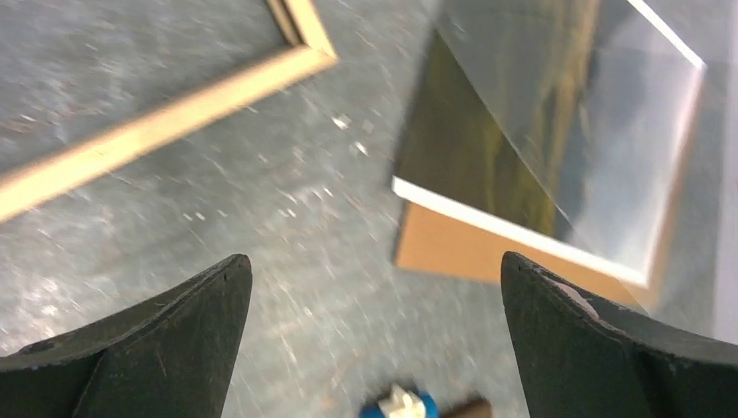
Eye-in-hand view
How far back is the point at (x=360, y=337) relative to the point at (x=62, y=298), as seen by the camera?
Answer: 96 mm
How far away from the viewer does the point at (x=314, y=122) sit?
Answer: 309 mm
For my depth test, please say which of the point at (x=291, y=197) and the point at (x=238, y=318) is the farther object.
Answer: The point at (x=291, y=197)
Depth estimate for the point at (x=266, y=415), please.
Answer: 313 mm
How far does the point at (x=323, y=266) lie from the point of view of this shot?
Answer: 323 mm
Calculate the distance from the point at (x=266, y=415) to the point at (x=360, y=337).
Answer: 88 mm
